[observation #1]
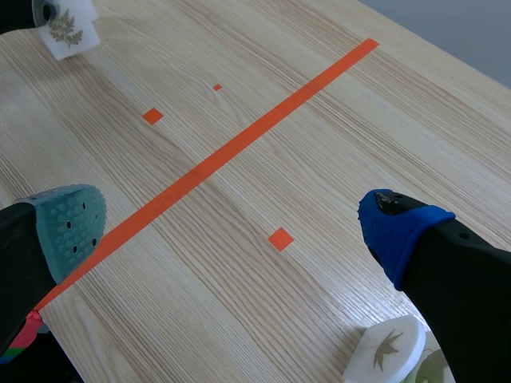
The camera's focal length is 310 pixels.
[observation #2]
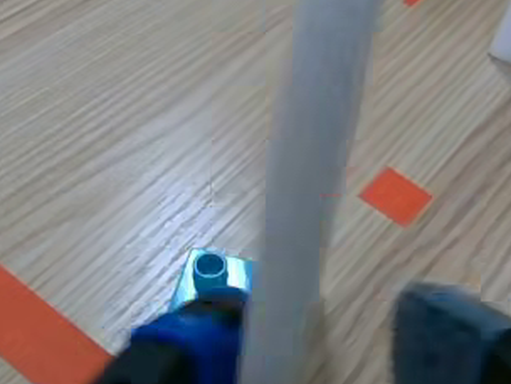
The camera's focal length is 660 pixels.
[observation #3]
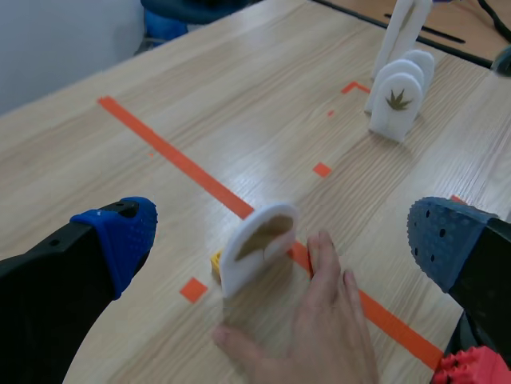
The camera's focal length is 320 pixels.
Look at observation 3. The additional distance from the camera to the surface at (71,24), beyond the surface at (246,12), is 58.4 cm.
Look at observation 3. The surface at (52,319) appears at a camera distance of 7.0 cm.
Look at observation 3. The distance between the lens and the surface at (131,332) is 28.4 cm.
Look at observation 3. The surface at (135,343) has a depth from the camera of 27.8 cm.
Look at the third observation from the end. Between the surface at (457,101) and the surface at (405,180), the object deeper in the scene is the surface at (457,101).
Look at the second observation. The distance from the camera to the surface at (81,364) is 18.3 cm.
